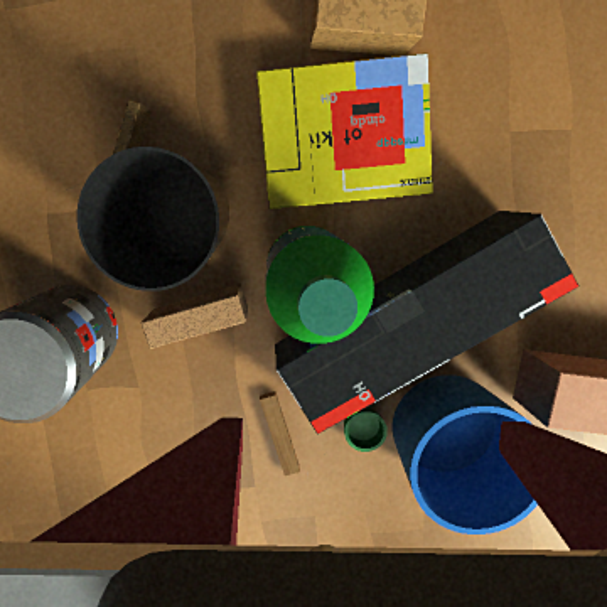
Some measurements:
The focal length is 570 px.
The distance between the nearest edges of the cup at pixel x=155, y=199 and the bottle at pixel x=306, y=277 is 3 cm.
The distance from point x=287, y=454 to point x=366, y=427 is 7 cm.
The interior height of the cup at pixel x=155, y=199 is 12 cm.
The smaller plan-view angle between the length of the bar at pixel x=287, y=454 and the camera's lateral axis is 74°.
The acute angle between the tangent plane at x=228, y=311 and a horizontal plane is 0°.
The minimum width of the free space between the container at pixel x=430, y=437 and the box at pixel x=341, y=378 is 3 cm.
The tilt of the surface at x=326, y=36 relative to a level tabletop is 89°.
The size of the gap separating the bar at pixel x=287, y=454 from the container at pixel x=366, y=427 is 4 cm.
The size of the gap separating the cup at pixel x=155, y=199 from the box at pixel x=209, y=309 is 3 cm.
